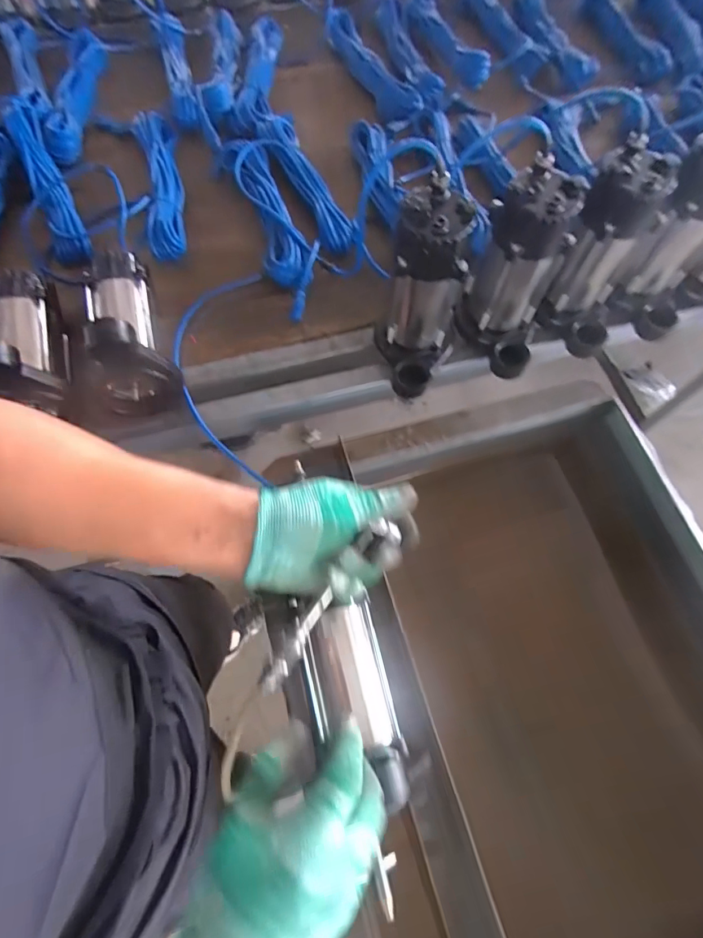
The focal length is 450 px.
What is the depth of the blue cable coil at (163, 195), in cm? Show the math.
Endpoints: (151, 111), (171, 261)
Physical span ≈ 27.3 cm
Span in pixels = sqrt((171 - 151)^2 + (261 - 111)^2) = 151 px
Distance = focal length * physical span / span in pixels = 450 * 27.3 / 151 = 81.4 cm
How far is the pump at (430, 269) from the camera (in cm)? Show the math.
Endpoints: (446, 172), (400, 398)
Physical span ≈ 30.8 cm
Span in pixels = sqrt((446 - 400)^2 + (398 - 172)^2) = 231 px
Distance = focal length * physical span / span in pixels = 450 * 30.8 / 231 = 60.0 cm
